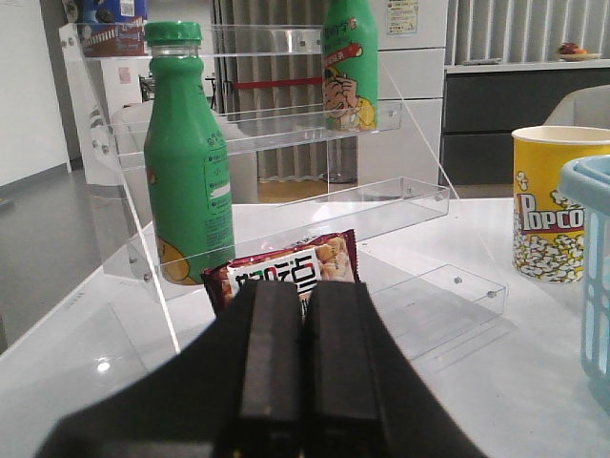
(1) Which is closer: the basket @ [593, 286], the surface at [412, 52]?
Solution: basket @ [593, 286]
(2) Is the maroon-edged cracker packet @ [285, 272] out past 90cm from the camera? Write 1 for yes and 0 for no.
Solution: 0
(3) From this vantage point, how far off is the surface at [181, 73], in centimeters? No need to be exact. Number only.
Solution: 35
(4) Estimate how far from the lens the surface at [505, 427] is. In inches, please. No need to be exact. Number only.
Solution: 14
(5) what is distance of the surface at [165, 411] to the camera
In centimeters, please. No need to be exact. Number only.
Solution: 6
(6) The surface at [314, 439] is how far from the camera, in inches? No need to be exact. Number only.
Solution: 3
